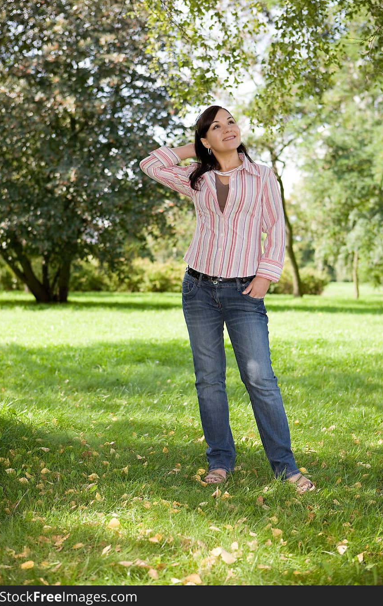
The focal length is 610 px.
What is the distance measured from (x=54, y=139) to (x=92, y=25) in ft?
10.8

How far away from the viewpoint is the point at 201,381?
3.68m

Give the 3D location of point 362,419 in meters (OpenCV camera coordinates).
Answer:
(1.49, 1.01, 5.32)

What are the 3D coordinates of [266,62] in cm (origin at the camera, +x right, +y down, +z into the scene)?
(89, -286, 724)

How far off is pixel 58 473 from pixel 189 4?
4.90 metres

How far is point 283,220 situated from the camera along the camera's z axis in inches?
137

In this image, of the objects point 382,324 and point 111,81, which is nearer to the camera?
point 382,324

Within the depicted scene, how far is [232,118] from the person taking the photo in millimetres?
3497

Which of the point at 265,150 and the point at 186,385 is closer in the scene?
the point at 186,385

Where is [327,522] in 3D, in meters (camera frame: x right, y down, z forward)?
(0.70, 1.12, 3.11)

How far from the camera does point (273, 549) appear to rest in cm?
279

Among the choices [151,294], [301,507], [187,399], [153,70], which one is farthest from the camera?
[151,294]

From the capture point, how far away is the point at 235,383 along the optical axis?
21.6 feet

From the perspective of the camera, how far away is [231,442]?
12.7ft

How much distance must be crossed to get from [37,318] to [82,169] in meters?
4.76

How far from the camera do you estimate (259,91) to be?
321 inches

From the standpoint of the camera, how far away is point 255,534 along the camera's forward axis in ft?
9.59

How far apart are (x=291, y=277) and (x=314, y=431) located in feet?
88.8

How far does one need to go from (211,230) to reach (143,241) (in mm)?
14382

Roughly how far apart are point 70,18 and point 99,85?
1979mm

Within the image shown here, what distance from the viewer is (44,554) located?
2.69 m
